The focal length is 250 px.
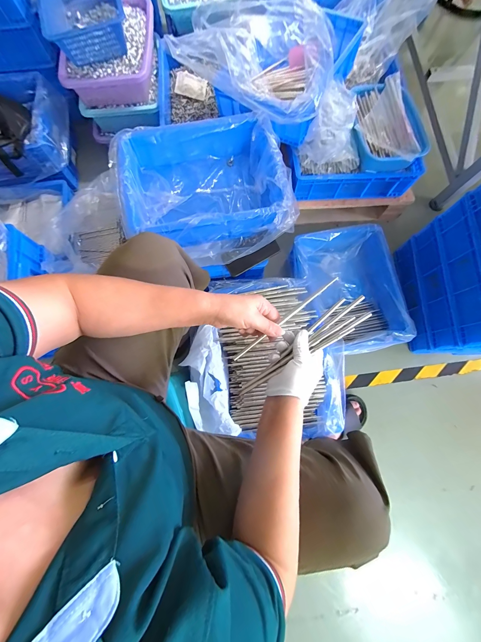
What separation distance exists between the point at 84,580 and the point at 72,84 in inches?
47.98

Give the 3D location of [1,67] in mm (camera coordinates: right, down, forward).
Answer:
(-843, -892, 876)

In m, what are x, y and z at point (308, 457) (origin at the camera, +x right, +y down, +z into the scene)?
(0.122, 0.243, 0.442)

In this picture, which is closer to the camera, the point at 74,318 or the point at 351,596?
the point at 74,318

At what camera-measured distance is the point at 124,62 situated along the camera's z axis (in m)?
0.780

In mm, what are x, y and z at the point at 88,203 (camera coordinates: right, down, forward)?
(-508, -392, 832)

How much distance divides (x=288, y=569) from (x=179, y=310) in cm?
34.4

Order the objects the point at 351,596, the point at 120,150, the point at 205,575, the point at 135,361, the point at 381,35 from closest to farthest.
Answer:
the point at 205,575 → the point at 135,361 → the point at 120,150 → the point at 351,596 → the point at 381,35

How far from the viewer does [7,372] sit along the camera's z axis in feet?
0.700

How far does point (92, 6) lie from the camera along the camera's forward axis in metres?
0.825

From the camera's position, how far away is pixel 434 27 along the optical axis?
1344mm

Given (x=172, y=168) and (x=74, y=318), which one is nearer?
(x=74, y=318)

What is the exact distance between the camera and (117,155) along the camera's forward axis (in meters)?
0.657

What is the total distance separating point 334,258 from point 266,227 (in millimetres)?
381

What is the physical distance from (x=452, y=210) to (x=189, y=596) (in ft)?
3.191

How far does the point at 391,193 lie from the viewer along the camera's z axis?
0.864 meters

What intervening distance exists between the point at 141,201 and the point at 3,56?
0.772 meters

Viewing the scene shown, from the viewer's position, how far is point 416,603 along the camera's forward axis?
81.5cm

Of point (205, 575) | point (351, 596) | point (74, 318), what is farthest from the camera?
point (351, 596)

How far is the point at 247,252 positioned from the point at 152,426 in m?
0.473

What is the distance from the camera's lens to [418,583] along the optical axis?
80.3 cm

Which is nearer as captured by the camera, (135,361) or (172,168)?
(135,361)

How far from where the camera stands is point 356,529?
13.71 inches
